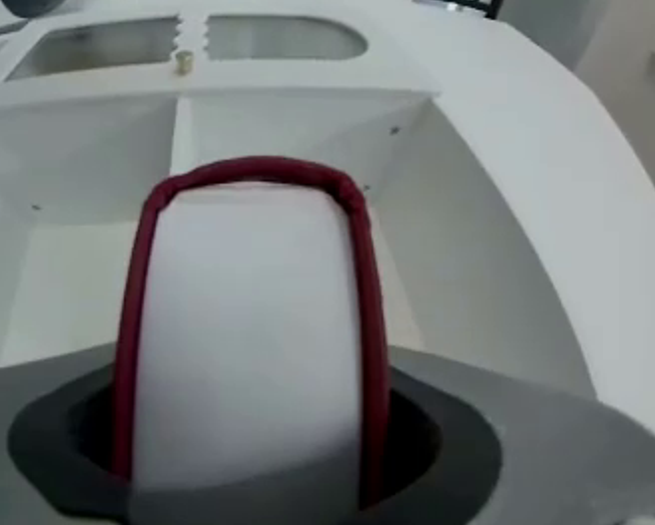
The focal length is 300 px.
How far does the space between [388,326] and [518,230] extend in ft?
0.779

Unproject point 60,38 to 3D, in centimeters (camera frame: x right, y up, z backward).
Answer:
(-39.3, 32.4, -25.6)

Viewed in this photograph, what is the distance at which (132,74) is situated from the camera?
239 millimetres

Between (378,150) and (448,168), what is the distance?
0.347 feet

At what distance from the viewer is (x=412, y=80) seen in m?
0.345

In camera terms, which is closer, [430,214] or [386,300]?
[430,214]

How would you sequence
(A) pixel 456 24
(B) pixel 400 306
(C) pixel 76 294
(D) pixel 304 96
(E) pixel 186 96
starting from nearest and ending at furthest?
(E) pixel 186 96
(D) pixel 304 96
(C) pixel 76 294
(B) pixel 400 306
(A) pixel 456 24

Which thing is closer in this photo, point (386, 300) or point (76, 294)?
point (76, 294)

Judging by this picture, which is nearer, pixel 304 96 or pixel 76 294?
pixel 304 96

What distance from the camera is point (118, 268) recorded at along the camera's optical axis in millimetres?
381

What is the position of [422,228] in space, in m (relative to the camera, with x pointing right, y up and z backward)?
(0.132, 0.044, -0.425)

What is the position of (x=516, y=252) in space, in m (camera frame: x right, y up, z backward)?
(0.187, 0.003, -0.292)

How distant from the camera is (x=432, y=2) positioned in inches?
54.58

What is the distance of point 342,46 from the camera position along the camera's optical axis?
366mm

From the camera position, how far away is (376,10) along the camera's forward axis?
3.515 ft

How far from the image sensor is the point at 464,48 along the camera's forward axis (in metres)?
1.040

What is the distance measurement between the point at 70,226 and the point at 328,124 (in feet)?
1.454

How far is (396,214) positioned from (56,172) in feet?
1.656

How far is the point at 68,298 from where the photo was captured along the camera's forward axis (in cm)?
33.8

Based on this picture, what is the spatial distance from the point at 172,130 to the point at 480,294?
0.396 m

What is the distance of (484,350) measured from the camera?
0.344 metres

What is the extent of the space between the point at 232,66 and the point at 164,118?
0.325ft

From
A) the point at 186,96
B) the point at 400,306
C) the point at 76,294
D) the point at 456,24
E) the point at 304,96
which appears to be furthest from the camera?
the point at 456,24
